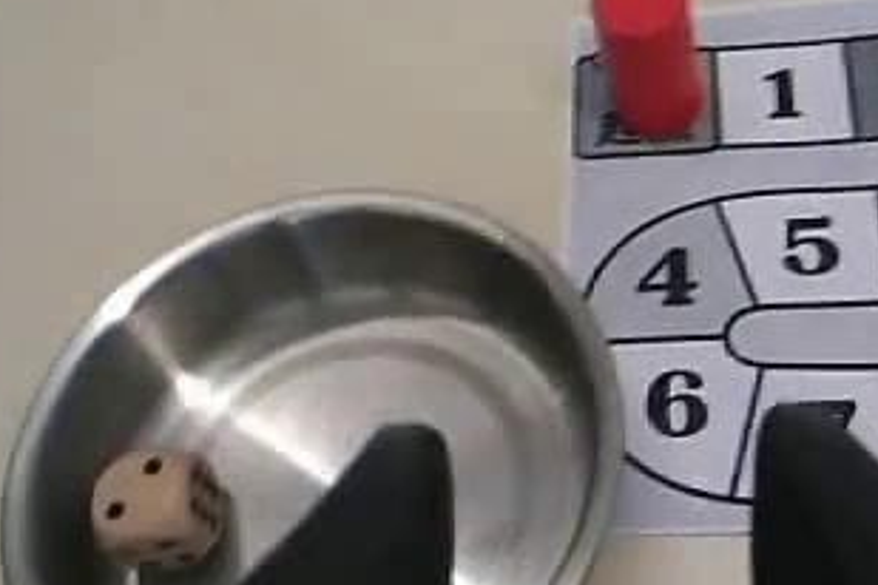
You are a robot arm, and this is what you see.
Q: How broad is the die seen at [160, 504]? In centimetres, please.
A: 3.8 cm
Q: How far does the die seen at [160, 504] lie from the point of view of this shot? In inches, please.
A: 16.3 in
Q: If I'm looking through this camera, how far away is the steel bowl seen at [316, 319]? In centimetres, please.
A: 47.1 cm
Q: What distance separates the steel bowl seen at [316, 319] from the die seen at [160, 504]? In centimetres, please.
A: 8.4 cm
